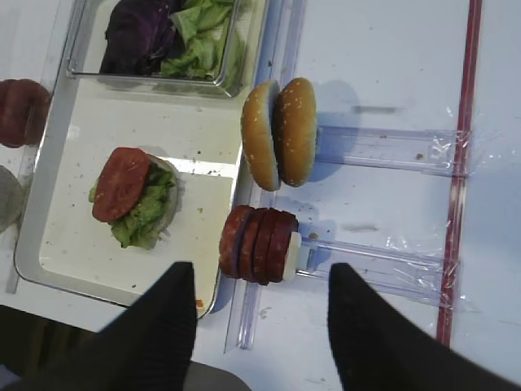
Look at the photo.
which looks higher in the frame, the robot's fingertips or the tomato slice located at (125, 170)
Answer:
the tomato slice located at (125, 170)
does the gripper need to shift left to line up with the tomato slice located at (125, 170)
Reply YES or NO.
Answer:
YES
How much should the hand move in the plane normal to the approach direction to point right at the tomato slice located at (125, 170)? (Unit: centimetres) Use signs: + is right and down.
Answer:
[-13.8, 6.4]
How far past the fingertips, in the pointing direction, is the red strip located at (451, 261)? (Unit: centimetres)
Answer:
18.2
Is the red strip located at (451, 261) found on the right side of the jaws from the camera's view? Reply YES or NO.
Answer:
YES
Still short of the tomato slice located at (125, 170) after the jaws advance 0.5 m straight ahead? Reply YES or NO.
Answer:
NO
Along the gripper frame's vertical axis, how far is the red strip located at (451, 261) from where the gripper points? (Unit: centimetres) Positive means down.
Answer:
10.6
